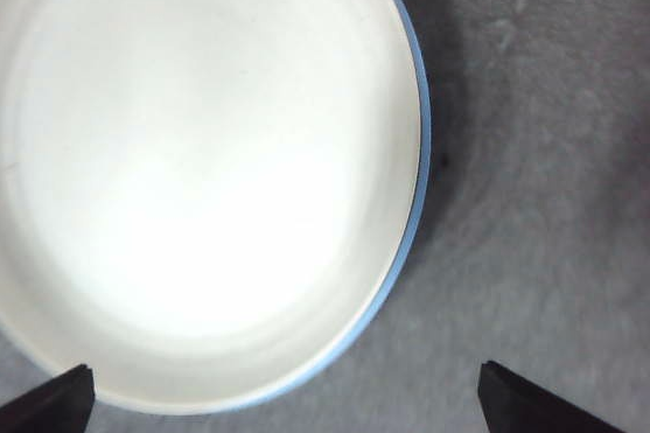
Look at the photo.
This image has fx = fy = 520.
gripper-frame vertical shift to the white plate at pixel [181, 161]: 2.8 cm up
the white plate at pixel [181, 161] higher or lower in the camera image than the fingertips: higher
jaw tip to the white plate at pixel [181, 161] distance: 13.1 cm
